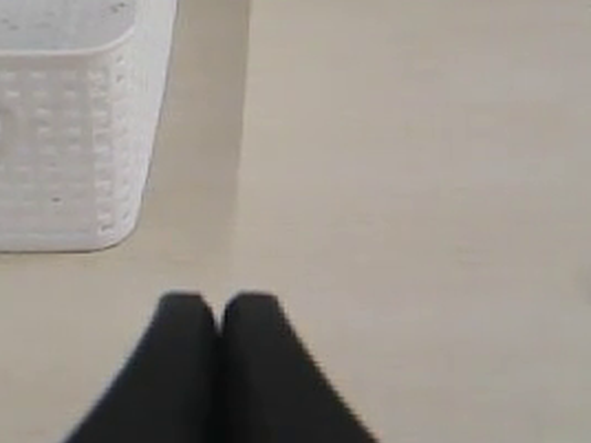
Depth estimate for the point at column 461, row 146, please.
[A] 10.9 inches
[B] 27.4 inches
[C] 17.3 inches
C
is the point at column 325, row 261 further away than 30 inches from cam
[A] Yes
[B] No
B
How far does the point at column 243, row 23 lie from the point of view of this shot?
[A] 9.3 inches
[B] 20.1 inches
B
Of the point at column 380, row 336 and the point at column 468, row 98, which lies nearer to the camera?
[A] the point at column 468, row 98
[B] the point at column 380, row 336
B
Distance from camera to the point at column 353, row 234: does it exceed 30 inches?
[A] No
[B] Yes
A
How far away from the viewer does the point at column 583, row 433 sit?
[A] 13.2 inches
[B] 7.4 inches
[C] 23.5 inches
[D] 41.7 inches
A
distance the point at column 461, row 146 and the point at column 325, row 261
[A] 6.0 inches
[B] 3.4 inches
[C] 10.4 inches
B
